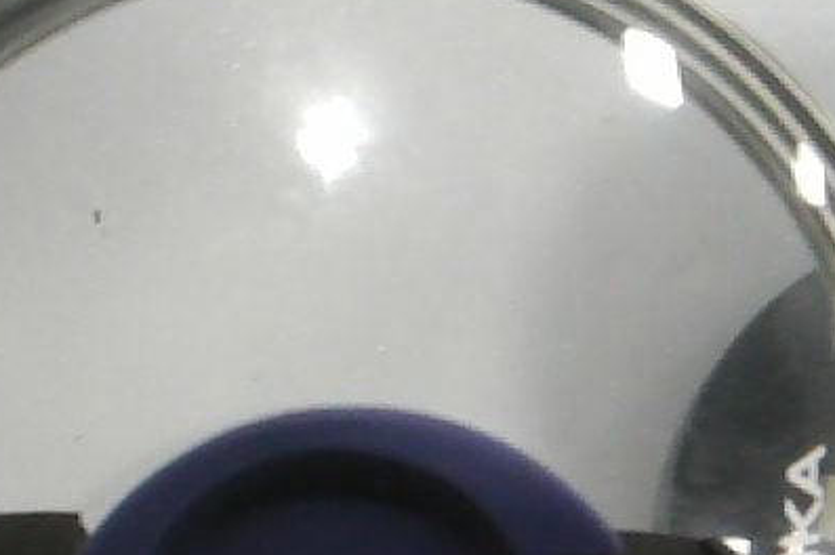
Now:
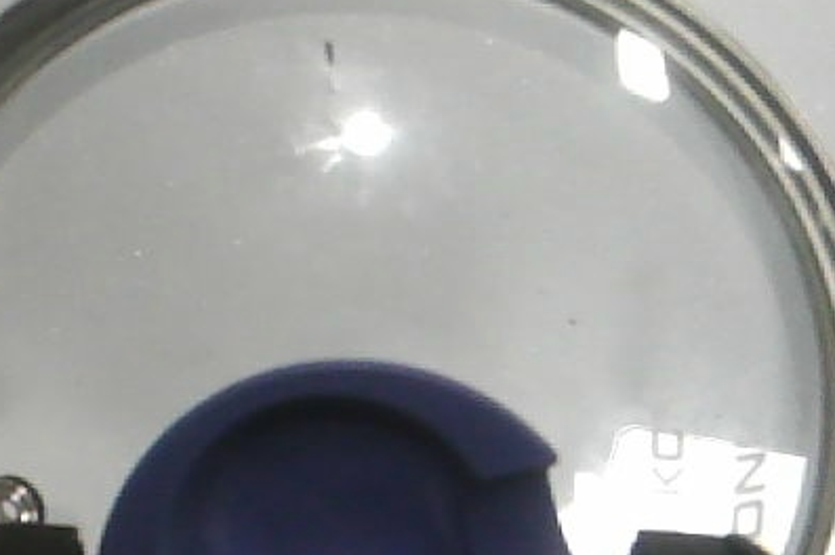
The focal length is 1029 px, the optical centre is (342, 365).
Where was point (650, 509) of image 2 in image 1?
hidden
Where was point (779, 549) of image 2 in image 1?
hidden
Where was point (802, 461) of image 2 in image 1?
hidden
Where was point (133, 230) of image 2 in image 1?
out of view
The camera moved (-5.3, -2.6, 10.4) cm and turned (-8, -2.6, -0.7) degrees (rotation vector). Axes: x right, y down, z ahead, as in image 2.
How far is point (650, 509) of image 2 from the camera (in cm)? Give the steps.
In image 1: hidden, so can't triangulate
Depth by eye: about 18.2 cm
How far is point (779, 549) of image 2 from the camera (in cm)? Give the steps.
In image 1: hidden, so can't triangulate
Depth by eye: about 18.3 cm
